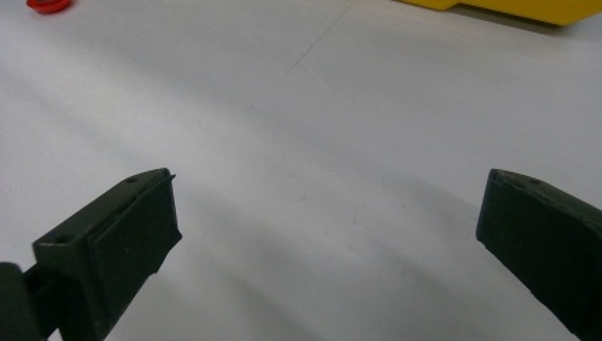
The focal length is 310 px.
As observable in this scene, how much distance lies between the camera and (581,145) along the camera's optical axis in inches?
5.52

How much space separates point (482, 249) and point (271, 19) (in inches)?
7.21

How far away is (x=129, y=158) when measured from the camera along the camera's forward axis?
14.7 centimetres

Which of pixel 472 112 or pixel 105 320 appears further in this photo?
pixel 472 112

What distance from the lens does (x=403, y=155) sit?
0.466 ft

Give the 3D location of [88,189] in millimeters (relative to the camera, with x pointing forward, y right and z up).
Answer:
(138, -96, -9)

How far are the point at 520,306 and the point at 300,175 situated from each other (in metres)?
0.09

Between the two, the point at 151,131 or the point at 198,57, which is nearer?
the point at 151,131

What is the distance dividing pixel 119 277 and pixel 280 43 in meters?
0.17

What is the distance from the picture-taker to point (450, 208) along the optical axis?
127 millimetres

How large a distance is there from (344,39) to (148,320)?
0.18m

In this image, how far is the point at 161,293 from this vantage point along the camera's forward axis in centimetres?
11.3

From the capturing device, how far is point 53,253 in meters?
0.06

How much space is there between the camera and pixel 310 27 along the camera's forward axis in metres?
0.20

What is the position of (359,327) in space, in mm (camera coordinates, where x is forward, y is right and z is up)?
(104, 20, -53)

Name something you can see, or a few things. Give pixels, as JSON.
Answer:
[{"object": "disc", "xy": [47, 4]}]

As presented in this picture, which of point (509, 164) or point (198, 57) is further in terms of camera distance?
point (198, 57)

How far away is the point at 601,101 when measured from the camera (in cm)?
15.4
